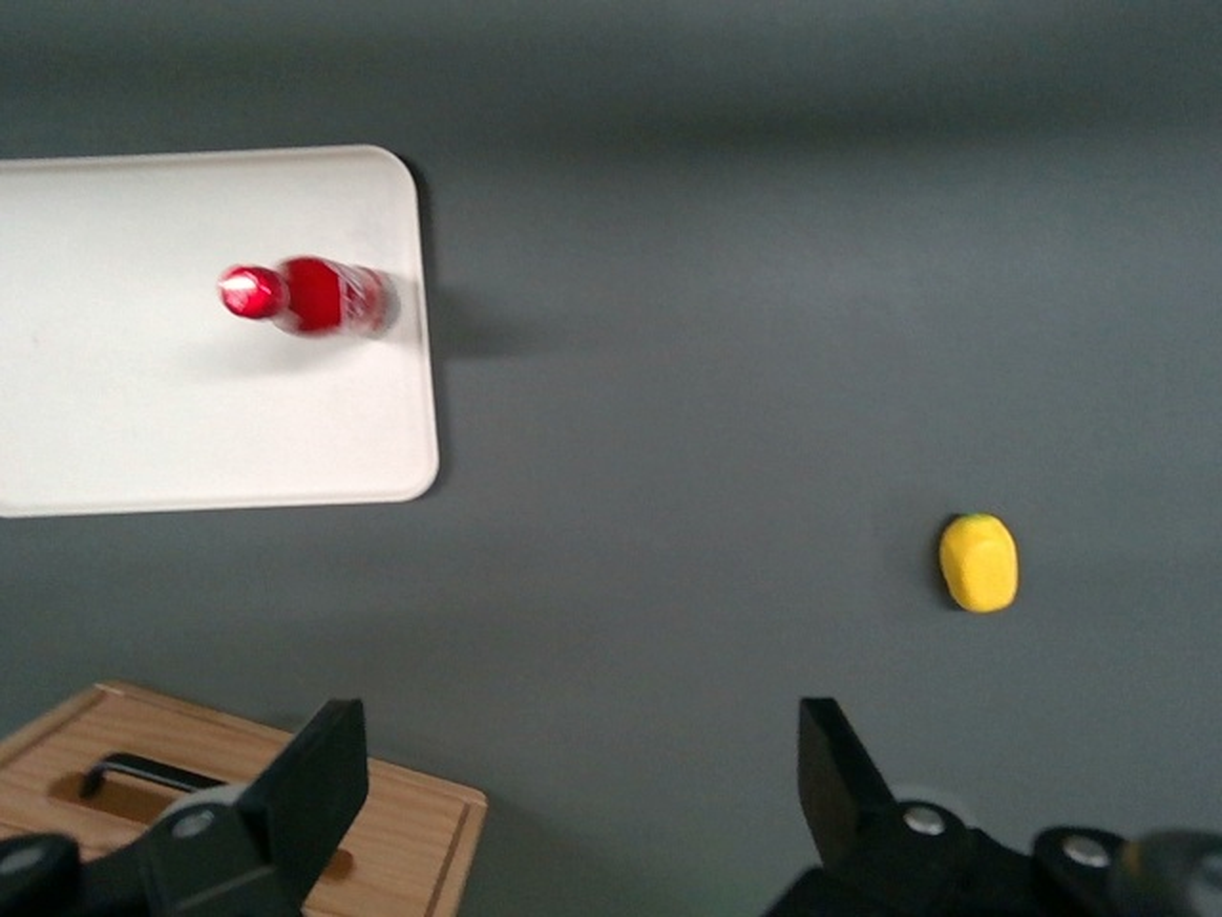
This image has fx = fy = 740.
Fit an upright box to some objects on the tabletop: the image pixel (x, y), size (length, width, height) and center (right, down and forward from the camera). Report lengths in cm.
- yellow lemon: [978, 553]; [7.1, 4.9, 4.2]; [28.7, 8.0, 57.5] cm

